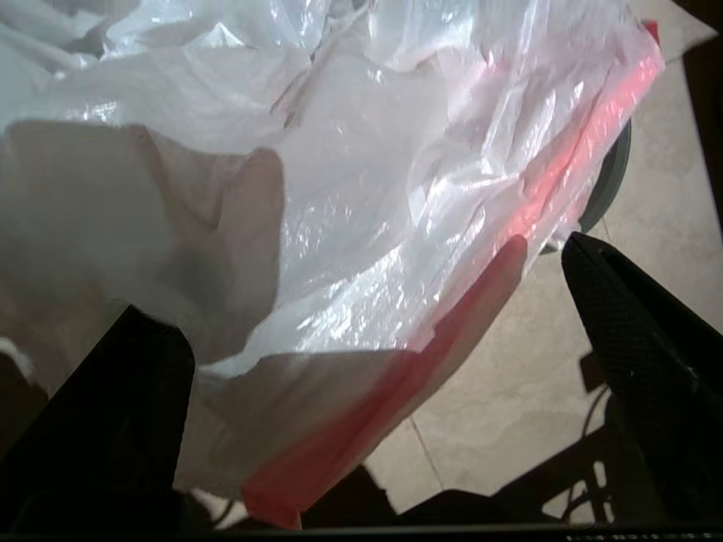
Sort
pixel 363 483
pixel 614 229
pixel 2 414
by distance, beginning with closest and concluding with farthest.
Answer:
pixel 2 414 < pixel 363 483 < pixel 614 229

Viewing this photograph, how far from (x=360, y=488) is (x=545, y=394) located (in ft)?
0.771

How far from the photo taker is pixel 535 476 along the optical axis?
565 millimetres

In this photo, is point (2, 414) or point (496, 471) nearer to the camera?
point (2, 414)

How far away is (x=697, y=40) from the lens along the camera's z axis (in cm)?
60.1

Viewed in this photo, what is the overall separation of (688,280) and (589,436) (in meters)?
0.235

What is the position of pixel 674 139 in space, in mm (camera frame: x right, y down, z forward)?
(373, -157, 598)

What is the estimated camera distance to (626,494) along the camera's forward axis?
24.47 inches

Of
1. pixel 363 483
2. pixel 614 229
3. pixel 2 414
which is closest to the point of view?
pixel 2 414

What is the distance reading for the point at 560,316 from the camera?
0.558 meters

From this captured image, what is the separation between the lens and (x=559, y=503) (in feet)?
1.912

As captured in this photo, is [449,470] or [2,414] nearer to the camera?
[2,414]

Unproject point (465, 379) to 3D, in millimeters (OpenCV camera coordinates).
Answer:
(109, 114, 518)

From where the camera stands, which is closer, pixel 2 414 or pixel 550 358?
pixel 2 414

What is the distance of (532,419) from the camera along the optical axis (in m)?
0.556

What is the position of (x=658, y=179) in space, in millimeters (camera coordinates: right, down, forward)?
(352, -108, 593)

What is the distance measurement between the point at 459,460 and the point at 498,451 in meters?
0.049

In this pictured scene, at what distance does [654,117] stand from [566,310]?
0.252 metres

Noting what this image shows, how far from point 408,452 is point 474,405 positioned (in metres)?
0.086

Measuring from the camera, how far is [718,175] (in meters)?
0.633

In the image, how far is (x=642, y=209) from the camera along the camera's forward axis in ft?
1.929

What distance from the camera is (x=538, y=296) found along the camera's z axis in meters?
0.544

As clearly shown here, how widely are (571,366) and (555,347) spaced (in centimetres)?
3.6
